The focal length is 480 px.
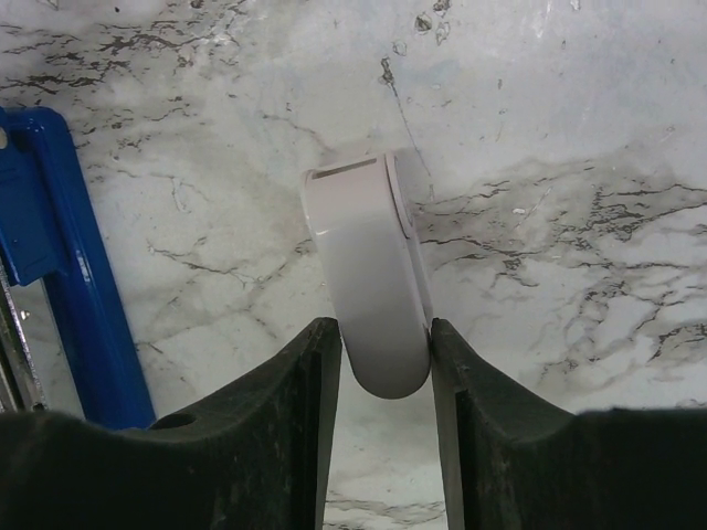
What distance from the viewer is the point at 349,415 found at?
0.610 ft

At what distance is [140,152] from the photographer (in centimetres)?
15.7

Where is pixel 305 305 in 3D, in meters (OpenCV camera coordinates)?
(-0.016, 0.014, 0.170)

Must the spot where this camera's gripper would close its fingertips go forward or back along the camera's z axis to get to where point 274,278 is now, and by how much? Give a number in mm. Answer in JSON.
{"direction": "forward", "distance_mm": 19}

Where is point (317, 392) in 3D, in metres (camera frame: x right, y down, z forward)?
(-0.008, 0.028, 0.107)

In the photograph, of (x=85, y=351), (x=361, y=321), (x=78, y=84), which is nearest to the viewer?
(x=361, y=321)

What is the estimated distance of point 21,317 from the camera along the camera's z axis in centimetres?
14.9

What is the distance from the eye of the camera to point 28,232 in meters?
0.148

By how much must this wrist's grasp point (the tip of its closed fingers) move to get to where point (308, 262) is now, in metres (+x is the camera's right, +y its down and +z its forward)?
(-0.024, -0.021, 0.016)

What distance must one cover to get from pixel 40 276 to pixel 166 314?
40 mm

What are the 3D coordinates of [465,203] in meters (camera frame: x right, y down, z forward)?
(0.036, -0.020, 0.151)

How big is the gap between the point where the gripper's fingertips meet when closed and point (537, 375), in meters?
0.066

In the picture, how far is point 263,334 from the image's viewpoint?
0.580 ft

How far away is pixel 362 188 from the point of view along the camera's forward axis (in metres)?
0.123

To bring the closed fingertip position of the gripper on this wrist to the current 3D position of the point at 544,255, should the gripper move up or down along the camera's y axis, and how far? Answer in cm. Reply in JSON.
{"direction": "up", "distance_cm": 2.3}

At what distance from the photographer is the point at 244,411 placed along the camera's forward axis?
0.079 metres

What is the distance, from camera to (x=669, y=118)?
13.4 centimetres

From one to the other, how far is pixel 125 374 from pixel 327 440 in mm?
95

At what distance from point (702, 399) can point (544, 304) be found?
0.075 metres

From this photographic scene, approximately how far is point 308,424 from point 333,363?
0.033m

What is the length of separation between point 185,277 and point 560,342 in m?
0.134

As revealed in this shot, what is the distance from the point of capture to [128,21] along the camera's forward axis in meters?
0.144

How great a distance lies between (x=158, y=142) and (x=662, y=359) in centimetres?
18.7

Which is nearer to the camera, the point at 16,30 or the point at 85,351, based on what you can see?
the point at 16,30

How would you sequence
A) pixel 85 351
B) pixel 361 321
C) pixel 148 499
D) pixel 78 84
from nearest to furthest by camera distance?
pixel 148 499 < pixel 361 321 < pixel 78 84 < pixel 85 351

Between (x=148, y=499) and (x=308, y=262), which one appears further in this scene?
(x=308, y=262)

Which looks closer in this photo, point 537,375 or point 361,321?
point 361,321
